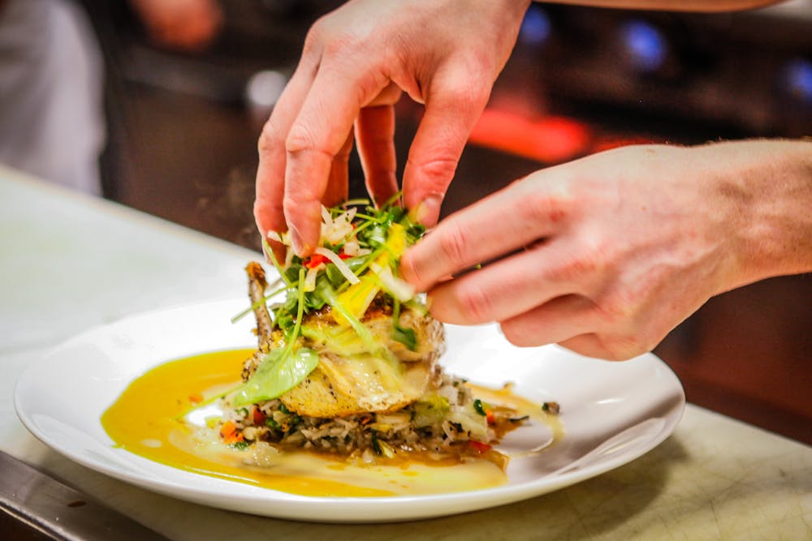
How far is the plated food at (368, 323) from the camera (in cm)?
66.1
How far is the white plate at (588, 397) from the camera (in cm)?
68.2
